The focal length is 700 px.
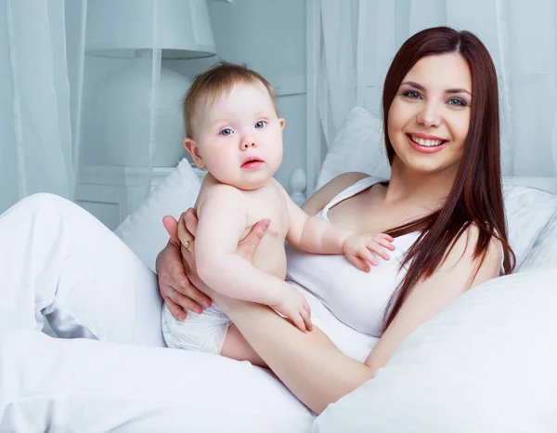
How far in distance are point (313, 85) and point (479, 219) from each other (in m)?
1.15

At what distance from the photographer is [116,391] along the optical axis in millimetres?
982

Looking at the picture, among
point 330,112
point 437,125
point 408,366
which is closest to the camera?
point 408,366

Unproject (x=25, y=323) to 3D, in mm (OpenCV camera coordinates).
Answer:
(-433, 183, 1195)

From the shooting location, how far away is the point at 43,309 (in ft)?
4.18

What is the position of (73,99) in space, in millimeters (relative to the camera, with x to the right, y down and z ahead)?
(-610, -347, 2082)

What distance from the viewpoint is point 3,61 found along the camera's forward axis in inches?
75.8

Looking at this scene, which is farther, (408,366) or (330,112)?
(330,112)

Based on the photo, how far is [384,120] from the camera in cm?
165

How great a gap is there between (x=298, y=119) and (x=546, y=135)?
1082 mm

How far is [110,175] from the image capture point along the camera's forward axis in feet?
7.43

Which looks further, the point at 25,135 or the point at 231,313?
the point at 25,135

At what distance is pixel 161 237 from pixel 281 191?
1.97ft

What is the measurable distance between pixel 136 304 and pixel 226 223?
0.28 metres

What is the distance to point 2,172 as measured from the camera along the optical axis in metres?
1.95

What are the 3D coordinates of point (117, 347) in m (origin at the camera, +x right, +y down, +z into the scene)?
(-0.24, 0.20, 1.06)

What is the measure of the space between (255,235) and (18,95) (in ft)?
3.34

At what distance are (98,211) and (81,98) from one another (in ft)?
1.63

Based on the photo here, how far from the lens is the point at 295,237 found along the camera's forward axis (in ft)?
4.79

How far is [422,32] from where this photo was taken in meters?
1.52

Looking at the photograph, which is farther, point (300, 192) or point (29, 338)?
point (300, 192)

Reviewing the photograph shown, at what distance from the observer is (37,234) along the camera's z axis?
4.12ft

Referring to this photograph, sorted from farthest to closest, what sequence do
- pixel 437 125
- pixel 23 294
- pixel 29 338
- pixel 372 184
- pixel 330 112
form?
pixel 330 112 → pixel 372 184 → pixel 437 125 → pixel 23 294 → pixel 29 338
